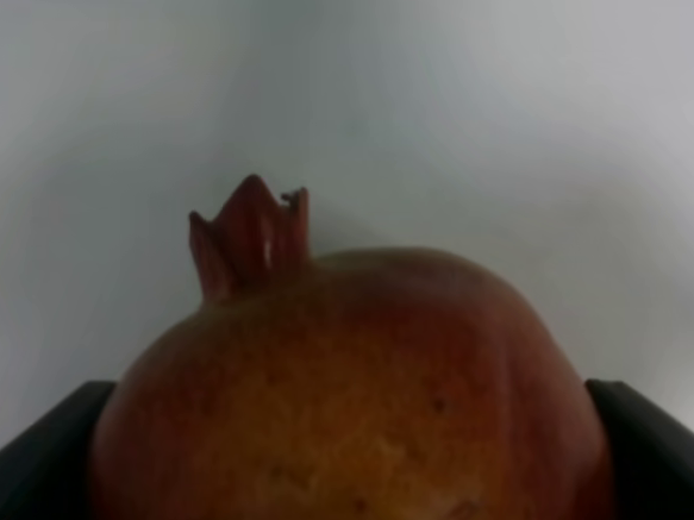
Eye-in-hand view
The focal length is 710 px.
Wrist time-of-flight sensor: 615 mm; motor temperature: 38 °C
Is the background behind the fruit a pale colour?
Yes, the background is a pale grey.
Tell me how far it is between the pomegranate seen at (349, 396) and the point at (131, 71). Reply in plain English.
Approximately 8.5 centimeters.
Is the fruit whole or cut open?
It looks whole.
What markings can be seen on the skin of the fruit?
The skin has a few small dark spots and blemishes on it.
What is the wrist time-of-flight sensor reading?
615 mm
